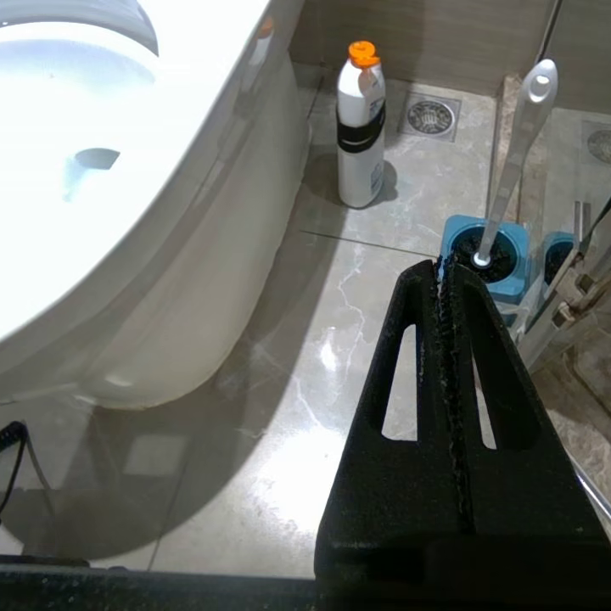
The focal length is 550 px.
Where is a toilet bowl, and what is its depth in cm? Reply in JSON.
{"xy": [73, 142], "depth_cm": 59.8}
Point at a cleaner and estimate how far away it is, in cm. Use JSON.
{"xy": [360, 90], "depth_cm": 65.2}
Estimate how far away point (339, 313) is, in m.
0.771
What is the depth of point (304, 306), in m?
0.775
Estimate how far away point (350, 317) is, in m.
0.769
